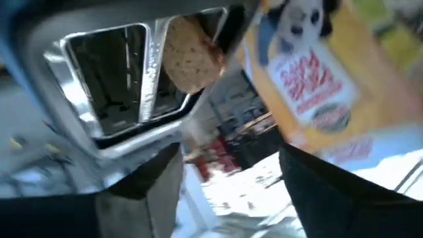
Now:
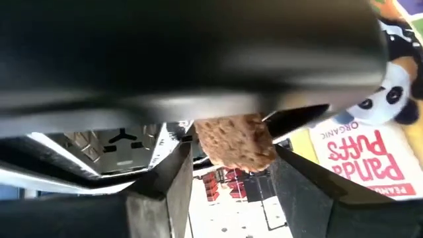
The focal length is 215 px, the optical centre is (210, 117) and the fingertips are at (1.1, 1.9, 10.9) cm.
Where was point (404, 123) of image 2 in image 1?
[326, 34]
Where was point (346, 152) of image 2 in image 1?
[295, 74]
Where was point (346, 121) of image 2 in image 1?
[288, 50]
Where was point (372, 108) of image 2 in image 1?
[303, 32]
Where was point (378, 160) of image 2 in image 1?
[317, 73]
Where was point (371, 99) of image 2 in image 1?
[301, 26]
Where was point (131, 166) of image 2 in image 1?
[125, 125]
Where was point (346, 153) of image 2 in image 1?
[295, 75]
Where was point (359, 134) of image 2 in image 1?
[300, 56]
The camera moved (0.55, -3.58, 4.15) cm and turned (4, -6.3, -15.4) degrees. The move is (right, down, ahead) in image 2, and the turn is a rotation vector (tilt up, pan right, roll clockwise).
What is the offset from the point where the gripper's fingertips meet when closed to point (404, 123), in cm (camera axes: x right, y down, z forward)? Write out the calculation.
In image 1: (326, 34)
Lens distortion: small
Corrected for the turn = (326, 34) rotated by (-4, 6.3, 15.4) degrees = (373, 84)
Shift in y = 84 - 123 = -39 px
Pixels from centre = 84 - 117 = -33 px
Depth = (focal length * move down - pixels from centre * move ahead) / shift = (215 * (-3.58) - (-33) * 4.15) / (-39) = (-769.7 - (-136.95)) / (-39) = -632.75 / (-39) = 16.2 cm
Right of the camera ~ 14.8 cm
Down from the camera ~ 0.4 cm
From the fingertips = (right, down, depth) - fingertips = (14.8, 0.4, 16.2) - (1.1, 1.9, 10.9) = (13.7, -1.5, 5.3) cm
Would the fingertips close on that exact spot? no
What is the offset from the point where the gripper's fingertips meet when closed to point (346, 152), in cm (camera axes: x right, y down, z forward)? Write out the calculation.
In image 1: (295, 74)
Lens distortion: small
Corrected for the turn = (295, 74) rotated by (-4, 6.3, 15.4) degrees = (330, 116)
Shift in y = 116 - 152 = -36 px
Pixels from centre = 116 - 117 = -1 px
Depth = (focal length * move down - pixels from centre * move ahead) / shift = (215 * (-3.58) - (-1) * 4.15) / (-36) = (-769.7 - (-4.15)) / (-36) = -765.55 / (-36) = 21.3 cm
Right of the camera = (x - centre x) * depth / focal length = (346 - 210) * 21.3 / 215 = 13.5 cm
Down from the camera = (y - centre y) * depth / focal length = (152 - 117) * 21.3 / 215 = 3.5 cm
From the fingertips = (right, down, depth) - fingertips = (13.5, 3.5, 21.3) - (1.1, 1.9, 10.9) = (12.4, 1.6, 10.4) cm
Would the fingertips close on that exact spot? no
